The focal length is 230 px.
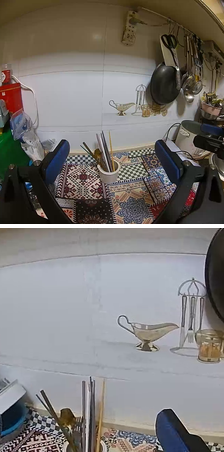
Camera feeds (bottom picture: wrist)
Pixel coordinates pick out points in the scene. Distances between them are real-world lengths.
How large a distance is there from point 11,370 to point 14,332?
0.14m

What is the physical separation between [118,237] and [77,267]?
11.8cm

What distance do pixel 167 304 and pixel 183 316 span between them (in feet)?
0.14

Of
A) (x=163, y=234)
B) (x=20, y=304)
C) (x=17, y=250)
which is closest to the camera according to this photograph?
(x=163, y=234)

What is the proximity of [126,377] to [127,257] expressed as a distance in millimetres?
282

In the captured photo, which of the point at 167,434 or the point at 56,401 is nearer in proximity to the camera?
the point at 167,434

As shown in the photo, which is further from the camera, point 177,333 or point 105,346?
point 105,346

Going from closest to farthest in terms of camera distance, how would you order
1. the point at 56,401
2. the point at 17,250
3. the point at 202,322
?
the point at 202,322
the point at 17,250
the point at 56,401

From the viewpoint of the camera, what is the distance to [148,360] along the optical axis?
1.726ft

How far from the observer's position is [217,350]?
473 mm

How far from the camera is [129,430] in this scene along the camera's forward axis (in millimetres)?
587

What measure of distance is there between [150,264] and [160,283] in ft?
0.14

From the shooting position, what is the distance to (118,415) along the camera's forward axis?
60.0cm

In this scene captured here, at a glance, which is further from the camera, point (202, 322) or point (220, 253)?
point (202, 322)

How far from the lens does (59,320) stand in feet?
1.81

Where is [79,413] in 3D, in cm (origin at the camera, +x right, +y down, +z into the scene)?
(-9.0, 21.4, 63.4)

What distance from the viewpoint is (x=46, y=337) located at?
1.902ft

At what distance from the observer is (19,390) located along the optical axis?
0.56 meters

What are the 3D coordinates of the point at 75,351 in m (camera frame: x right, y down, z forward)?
(-0.092, 0.028, 0.570)

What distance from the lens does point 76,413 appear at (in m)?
0.64

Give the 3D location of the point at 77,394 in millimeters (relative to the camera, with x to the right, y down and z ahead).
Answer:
(-92, 150, 613)

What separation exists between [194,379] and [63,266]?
1.315ft

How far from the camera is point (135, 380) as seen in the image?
1.809 feet
